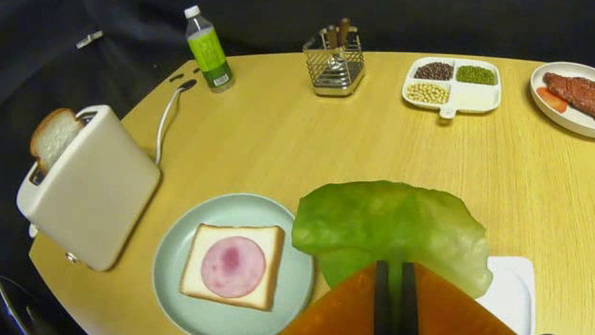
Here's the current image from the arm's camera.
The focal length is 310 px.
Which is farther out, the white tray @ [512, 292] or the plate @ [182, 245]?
the plate
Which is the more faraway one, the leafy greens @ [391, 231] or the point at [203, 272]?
the point at [203, 272]
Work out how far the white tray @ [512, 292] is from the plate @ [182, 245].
36 cm
